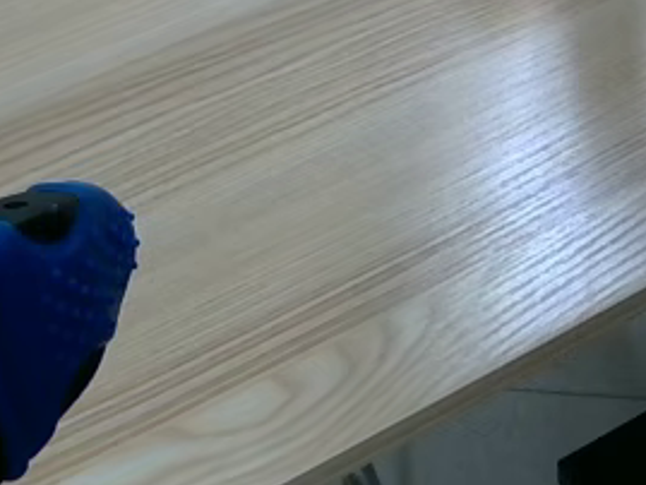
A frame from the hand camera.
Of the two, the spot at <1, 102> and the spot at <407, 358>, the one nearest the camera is the spot at <407, 358>.
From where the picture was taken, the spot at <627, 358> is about 105.7 centimetres away.
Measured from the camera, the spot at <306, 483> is 29.1 centimetres away.
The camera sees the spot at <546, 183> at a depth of 32.8 centimetres.
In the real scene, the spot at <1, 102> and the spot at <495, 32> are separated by 20.7 centimetres, point to point.
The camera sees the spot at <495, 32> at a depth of 37.4 centimetres.
